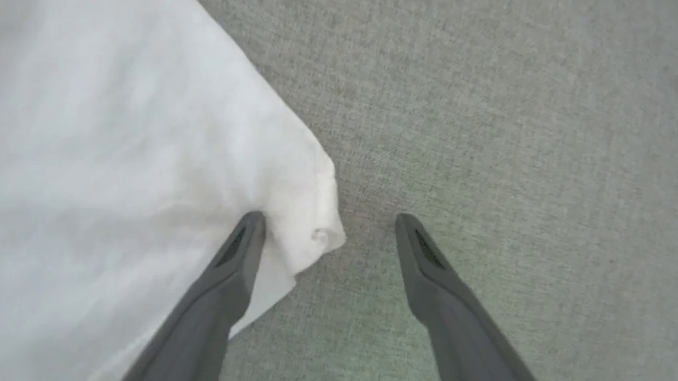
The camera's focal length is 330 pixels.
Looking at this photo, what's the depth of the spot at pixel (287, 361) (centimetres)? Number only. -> 10.4
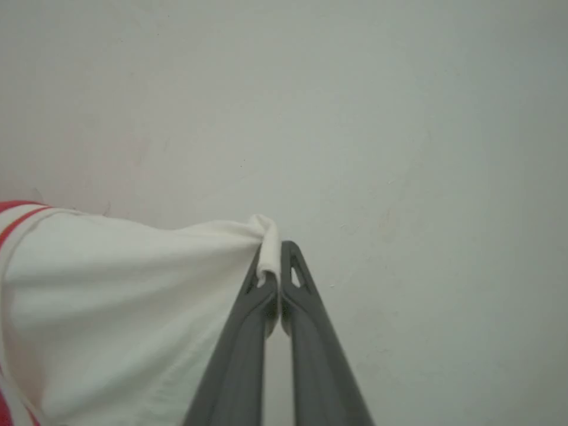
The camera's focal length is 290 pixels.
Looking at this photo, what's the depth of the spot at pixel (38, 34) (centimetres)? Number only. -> 21.6
